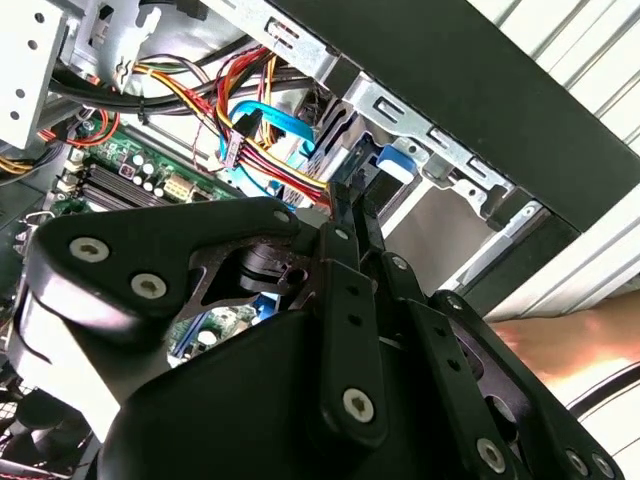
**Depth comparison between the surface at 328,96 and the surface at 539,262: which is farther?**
the surface at 328,96

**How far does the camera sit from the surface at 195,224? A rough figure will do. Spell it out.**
nine centimetres

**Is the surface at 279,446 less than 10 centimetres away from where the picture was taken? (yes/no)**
yes

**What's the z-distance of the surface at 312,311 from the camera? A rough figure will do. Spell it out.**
nine centimetres

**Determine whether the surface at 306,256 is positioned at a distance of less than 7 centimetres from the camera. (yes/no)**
no

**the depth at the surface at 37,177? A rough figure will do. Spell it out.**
thirty-three centimetres

